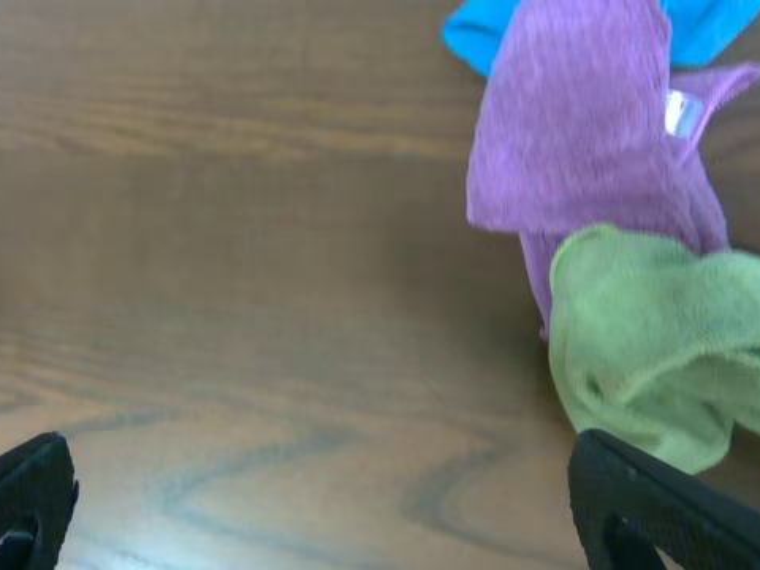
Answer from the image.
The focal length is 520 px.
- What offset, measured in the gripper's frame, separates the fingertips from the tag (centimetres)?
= right: 20.7 / up: 4.2 / forward: 23.0
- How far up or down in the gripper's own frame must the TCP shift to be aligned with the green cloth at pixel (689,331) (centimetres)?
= down: 2.7
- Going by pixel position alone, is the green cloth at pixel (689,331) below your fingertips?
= no
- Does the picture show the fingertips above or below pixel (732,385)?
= below
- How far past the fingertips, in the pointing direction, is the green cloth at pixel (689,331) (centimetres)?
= 10.0
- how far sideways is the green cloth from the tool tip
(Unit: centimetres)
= right: 14.4
